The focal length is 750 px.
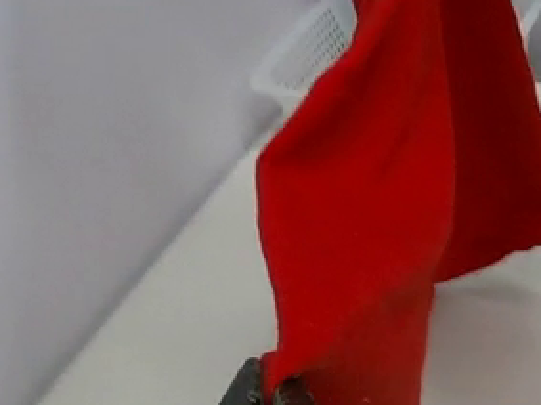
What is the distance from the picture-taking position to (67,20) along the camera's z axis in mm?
897

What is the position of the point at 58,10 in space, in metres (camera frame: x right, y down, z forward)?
(-0.244, -0.219, 0.887)

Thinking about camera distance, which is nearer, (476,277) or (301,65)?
(476,277)

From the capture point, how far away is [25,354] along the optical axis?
36.64 inches

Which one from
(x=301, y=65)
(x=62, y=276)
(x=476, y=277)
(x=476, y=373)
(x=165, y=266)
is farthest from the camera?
(x=301, y=65)

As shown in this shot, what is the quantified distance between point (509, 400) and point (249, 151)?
22.93 inches

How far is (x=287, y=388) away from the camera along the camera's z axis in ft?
0.407

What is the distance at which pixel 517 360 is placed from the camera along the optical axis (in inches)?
28.87

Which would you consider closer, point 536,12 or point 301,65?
point 536,12

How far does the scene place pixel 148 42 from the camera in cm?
99.0

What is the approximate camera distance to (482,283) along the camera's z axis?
81.6 cm

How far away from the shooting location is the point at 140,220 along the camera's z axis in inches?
40.65

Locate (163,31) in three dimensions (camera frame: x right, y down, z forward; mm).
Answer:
(-140, -221, 1005)

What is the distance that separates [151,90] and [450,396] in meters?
0.552

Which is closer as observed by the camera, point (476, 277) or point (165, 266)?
point (476, 277)

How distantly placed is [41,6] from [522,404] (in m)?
0.671

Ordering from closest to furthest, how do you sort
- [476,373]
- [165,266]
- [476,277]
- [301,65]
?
[476,373], [476,277], [165,266], [301,65]

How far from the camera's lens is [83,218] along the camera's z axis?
0.961 meters

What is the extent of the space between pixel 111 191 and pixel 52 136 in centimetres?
11.5

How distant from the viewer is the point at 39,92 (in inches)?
34.91

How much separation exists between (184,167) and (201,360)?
303mm

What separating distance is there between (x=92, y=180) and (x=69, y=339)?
0.212 metres

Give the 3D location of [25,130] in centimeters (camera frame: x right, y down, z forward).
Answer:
(-28.4, -8.2, 88.2)
